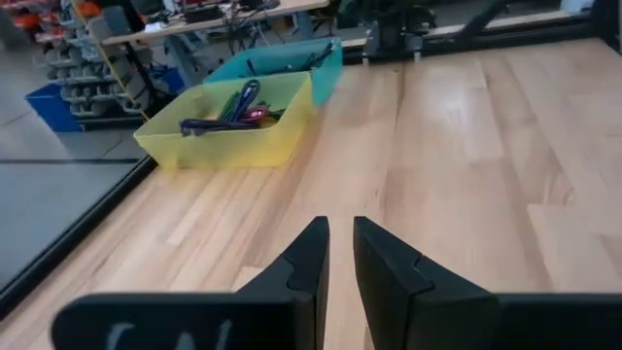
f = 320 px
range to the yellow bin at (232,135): 16.9 inches.
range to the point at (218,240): 14.3 inches.
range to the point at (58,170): 105.4 inches.
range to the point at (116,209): 18.2 inches.
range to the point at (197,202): 16.9 inches.
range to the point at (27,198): 94.6 inches.
